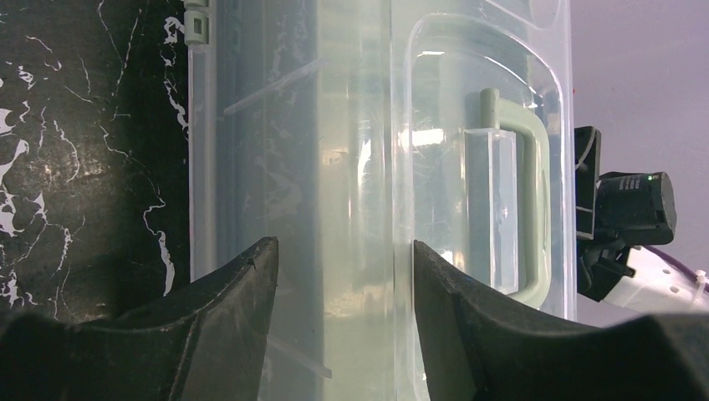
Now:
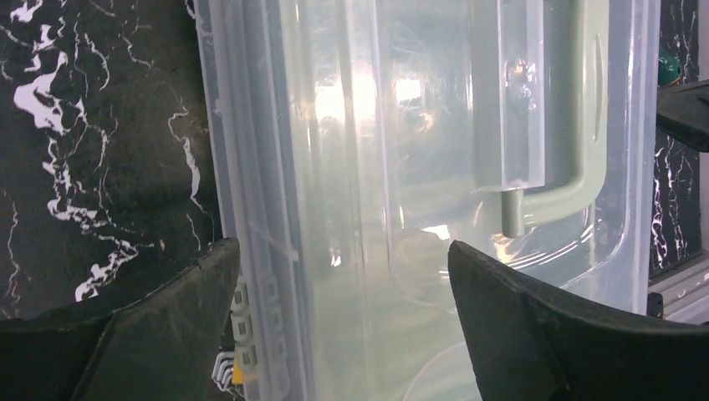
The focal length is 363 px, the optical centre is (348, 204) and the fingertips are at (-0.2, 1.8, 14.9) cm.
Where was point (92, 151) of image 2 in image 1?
[49, 254]
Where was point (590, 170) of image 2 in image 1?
[542, 276]
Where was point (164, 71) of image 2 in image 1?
[142, 162]
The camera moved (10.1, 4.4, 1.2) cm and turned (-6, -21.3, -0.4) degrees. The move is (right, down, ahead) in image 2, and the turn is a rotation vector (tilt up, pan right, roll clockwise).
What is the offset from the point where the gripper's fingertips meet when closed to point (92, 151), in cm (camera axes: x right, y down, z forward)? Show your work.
Match in image 1: (49, 254)
Lens distortion: small
With the camera's turn undone = (49, 254) rotated by (6, 21.3, 0.4) degrees = (230, 208)
Disparity in x = 230 - 92 = 138 px
Pixels from centre = 230 - 348 = -118 px
Depth = (focal length * move right - pixels from centre * move ahead) / disparity = (363 * 10.1 - (-118) * 1.2) / 138 = (3666.3 - (-141.6)) / 138 = 3807.9 / 138 = 27.6 cm
Right of the camera: about -19.8 cm
Down from the camera: about -4.1 cm
From the fingertips = (right, down, depth) - fingertips = (-19.8, -4.1, 27.6) - (-0.2, 1.8, 14.9) = (-19.6, -5.9, 12.7) cm
Would closing now pinch that exact spot? no
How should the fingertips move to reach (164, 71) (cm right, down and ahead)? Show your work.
Match in image 1: (142, 162)
Lens distortion: small
With the camera's turn undone = (142, 162) rotated by (6, 21.3, 0.4) degrees = (294, 129)
Disparity in x = 294 - 164 = 130 px
Pixels from centre = 294 - 348 = -54 px
Depth = (focal length * move right - pixels from centre * move ahead) / disparity = (363 * 10.1 - (-54) * 1.2) / 130 = (3666.3 - (-64.8)) / 130 = 3731.1 / 130 = 28.7 cm
Right of the camera: about -14.7 cm
Down from the camera: about -10.6 cm
From the fingertips = (right, down, depth) - fingertips = (-14.7, -10.6, 28.7) - (-0.2, 1.8, 14.9) = (-14.5, -12.4, 13.8) cm
Would closing now pinch that exact spot? no
